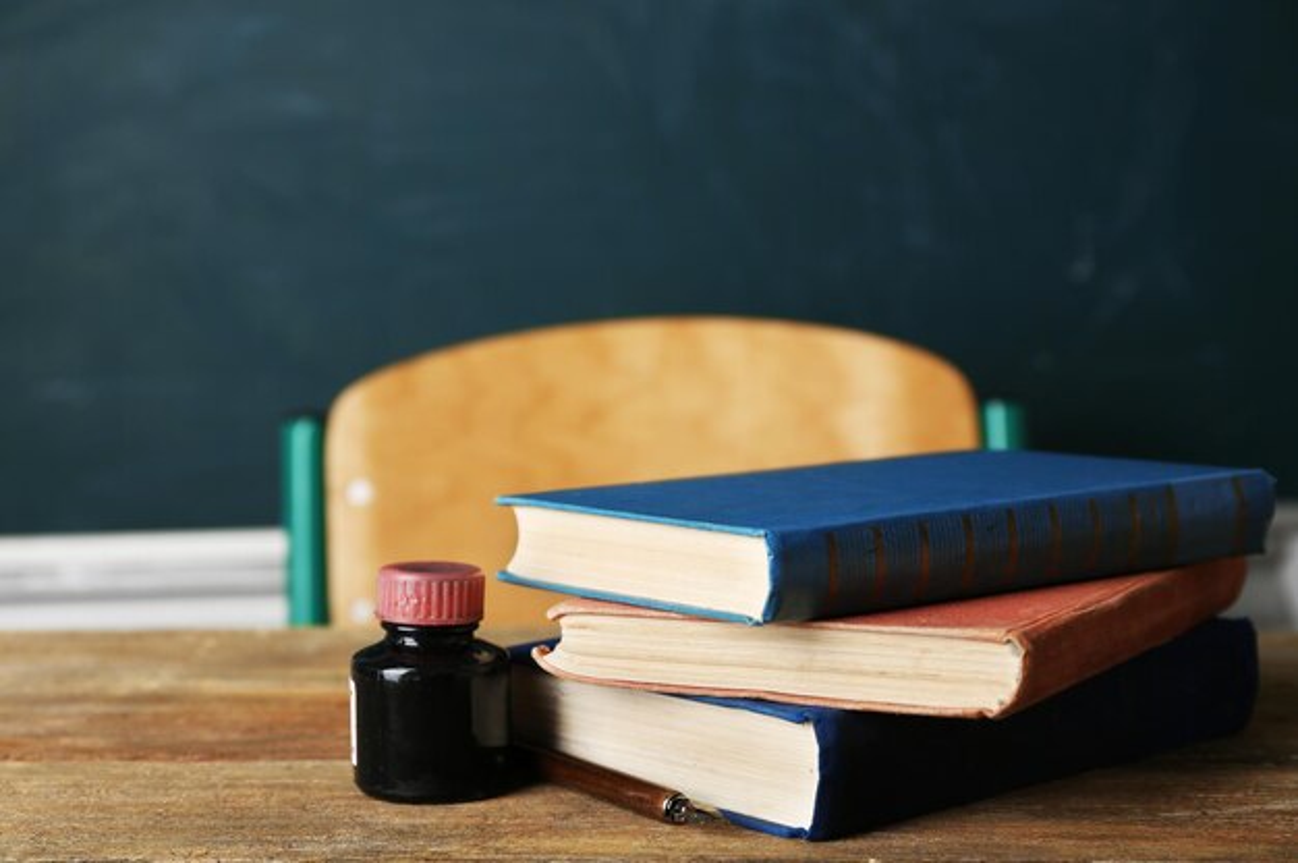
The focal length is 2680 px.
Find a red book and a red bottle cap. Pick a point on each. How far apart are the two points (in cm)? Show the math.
Red book: at (896, 646), depth: about 78.1 cm
Red bottle cap: at (432, 594), depth: about 80.8 cm
Gap across the image: about 13.8 cm
Depth gap = 80.8 - 78.1 = 2.7 cm
Total distance = sqrt(gap across the image^2 + depth gap^2) = sqrt(13.8^2 + 2.7^2) = 14.1 cm
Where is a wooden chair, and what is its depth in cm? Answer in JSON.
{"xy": [606, 430], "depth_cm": 143.2}
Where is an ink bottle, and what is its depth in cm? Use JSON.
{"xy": [430, 691], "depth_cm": 81.3}
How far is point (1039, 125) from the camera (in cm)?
183.4
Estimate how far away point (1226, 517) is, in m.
0.918
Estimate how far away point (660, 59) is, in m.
1.795
